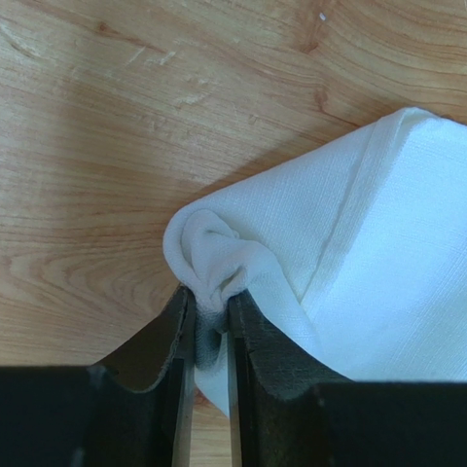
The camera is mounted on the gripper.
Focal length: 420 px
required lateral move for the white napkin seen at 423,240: Right.
